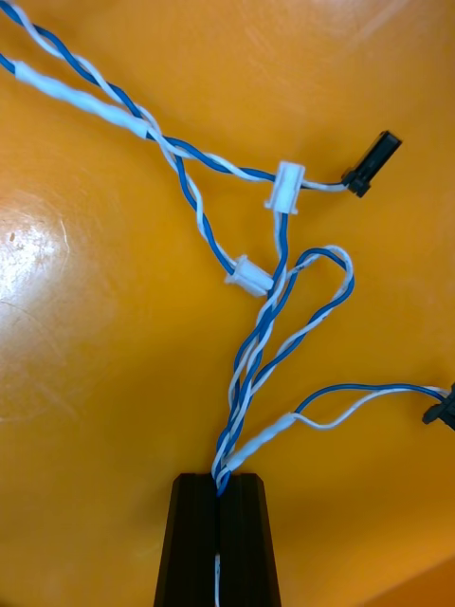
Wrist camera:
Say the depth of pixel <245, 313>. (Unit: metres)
Pixel <245, 313> is at a depth of 0.082 m.

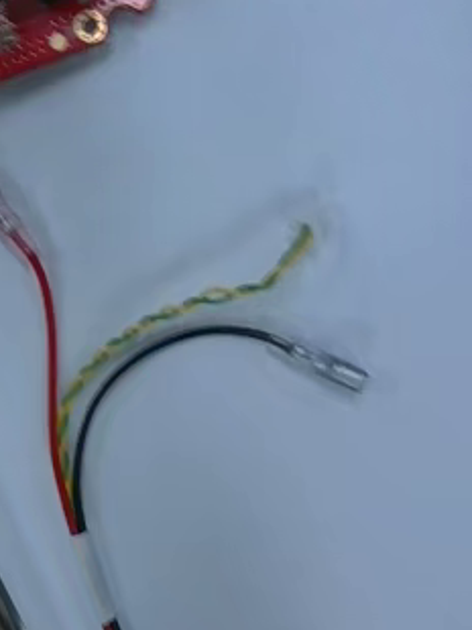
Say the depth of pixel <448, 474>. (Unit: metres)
Pixel <448, 474> is at a depth of 0.177 m.

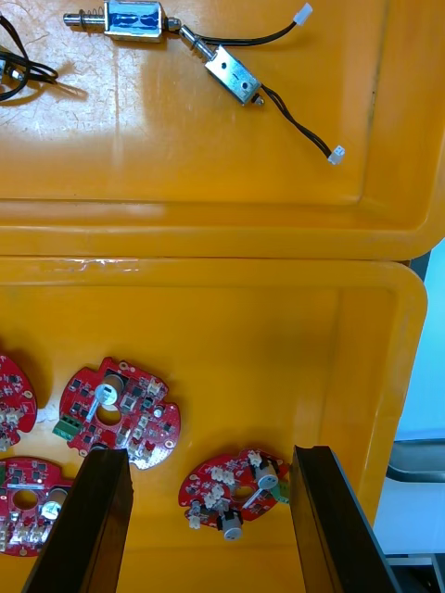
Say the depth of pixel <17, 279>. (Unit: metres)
Pixel <17, 279> is at a depth of 0.175 m.

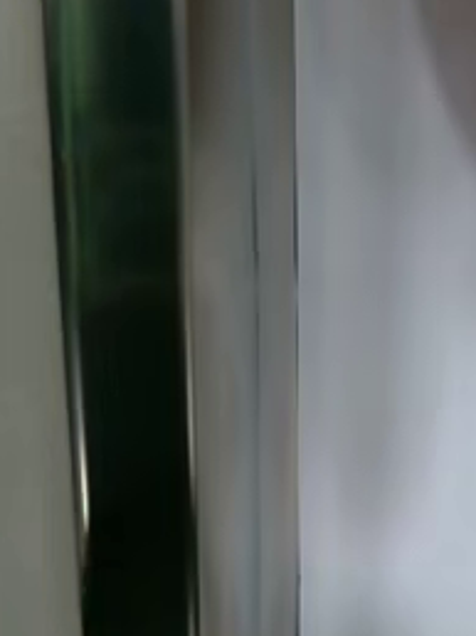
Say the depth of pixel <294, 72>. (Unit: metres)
Pixel <294, 72> is at a depth of 0.105 m.

